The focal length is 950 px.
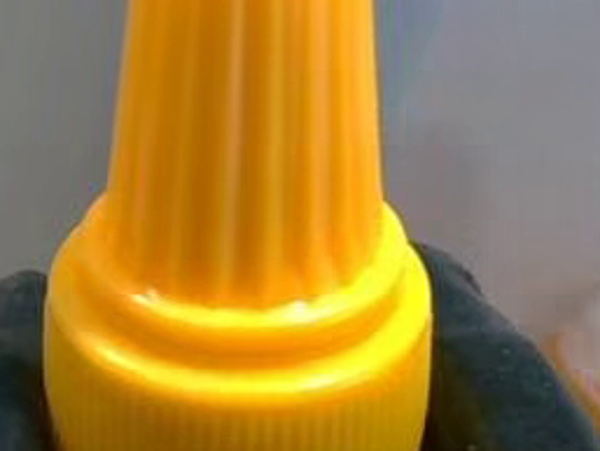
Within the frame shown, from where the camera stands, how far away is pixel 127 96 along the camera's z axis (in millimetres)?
61

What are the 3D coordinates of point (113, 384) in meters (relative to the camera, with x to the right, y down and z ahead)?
(-0.012, 0.010, 0.059)

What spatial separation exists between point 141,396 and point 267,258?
0.45 inches

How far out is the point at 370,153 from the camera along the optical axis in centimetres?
6.3

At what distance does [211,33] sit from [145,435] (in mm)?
25

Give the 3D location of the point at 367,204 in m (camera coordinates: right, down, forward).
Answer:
(0.004, -0.001, 0.062)

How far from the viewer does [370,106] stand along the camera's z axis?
0.206ft

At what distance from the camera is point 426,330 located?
0.07 meters

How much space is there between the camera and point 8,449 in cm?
6.3

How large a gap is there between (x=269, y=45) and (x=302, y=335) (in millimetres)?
17

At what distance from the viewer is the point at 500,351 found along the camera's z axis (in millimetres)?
72

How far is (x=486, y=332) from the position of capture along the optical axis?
0.242 ft

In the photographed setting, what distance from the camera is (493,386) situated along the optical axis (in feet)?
0.23

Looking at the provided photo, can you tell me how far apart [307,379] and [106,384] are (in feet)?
0.04

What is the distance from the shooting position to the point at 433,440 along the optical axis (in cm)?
7.1

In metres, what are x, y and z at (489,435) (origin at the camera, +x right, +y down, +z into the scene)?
(0.012, 0.014, 0.066)
